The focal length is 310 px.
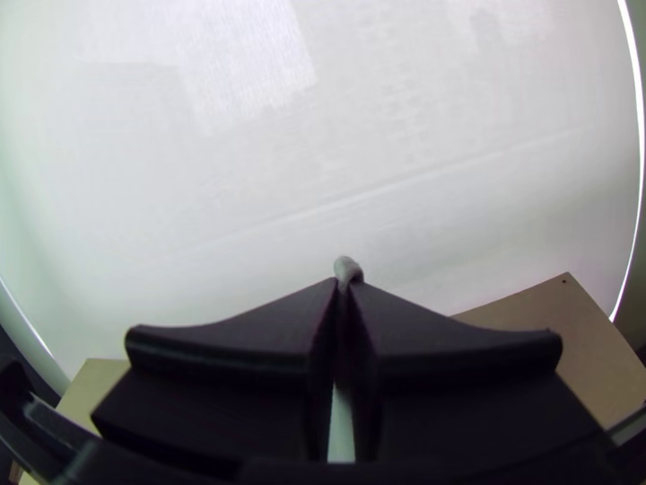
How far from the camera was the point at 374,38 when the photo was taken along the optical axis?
0.315 meters

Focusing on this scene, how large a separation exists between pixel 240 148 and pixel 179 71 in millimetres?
147

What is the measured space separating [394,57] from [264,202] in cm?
26.4

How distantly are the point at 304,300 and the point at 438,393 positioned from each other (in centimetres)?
4.6

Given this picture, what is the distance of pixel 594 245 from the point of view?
0.427m

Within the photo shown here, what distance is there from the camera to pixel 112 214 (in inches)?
18.19

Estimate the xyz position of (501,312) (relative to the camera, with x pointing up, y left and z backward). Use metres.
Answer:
(-0.117, -0.276, -0.417)

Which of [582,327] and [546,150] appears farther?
[546,150]

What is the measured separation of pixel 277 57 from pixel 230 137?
0.125 m

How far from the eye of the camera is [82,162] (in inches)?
16.46

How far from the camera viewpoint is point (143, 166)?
417 millimetres

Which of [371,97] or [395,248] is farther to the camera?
[395,248]

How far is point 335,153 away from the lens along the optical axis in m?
0.391

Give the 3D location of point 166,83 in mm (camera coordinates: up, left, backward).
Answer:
(217, 228, -354)

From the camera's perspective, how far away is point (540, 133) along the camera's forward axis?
1.150 feet

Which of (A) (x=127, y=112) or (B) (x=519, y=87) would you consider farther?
(A) (x=127, y=112)

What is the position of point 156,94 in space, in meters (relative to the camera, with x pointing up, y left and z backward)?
(0.204, 0.247, -0.362)

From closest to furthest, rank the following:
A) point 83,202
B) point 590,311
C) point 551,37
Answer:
point 551,37 → point 590,311 → point 83,202

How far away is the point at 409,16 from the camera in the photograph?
29.6 centimetres

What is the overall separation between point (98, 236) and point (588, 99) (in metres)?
0.908

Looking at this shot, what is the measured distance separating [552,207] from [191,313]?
0.667 metres

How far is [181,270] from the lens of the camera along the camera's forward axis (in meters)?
0.500

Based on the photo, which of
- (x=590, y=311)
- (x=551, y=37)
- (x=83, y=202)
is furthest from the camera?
(x=83, y=202)
